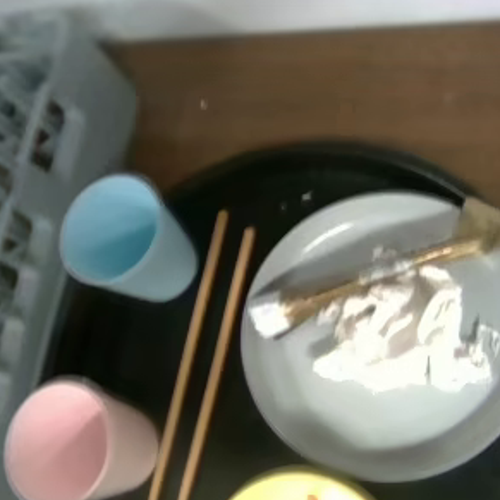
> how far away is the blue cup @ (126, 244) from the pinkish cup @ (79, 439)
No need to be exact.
141 millimetres.
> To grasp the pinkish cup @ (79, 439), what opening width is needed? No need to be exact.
91 millimetres.
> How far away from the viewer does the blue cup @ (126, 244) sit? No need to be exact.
412 millimetres.
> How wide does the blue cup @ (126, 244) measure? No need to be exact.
96 millimetres.
